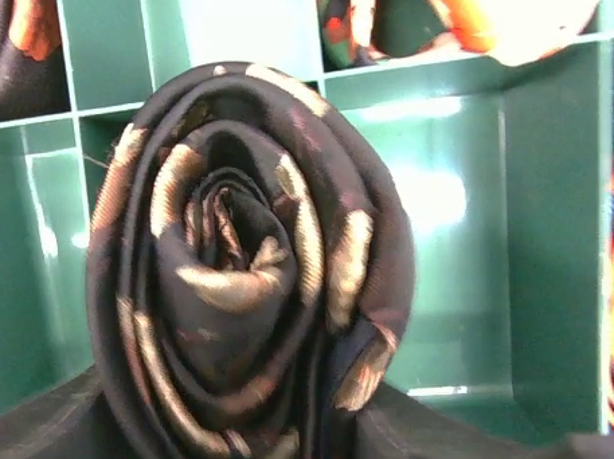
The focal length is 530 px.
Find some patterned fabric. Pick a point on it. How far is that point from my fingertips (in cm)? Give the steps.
Where the fingertips would meet: pixel (227, 347), depth: about 14.9 cm
Patterned fabric: pixel (250, 282), depth: about 8.9 cm
Ahead = object depth - fingertip depth = 8.9 - 14.9 = -6.0 cm
Right of the fingertips: about 0.6 cm
Down from the fingertips: about -1.9 cm
Distance = sqrt(ahead^2 + right^2 + down^2) = sqrt((-6.0)^2 + 0.6^2 + (-1.9)^2) = 6.3 cm
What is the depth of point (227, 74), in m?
0.095
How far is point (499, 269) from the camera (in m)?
0.184
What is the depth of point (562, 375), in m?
0.150
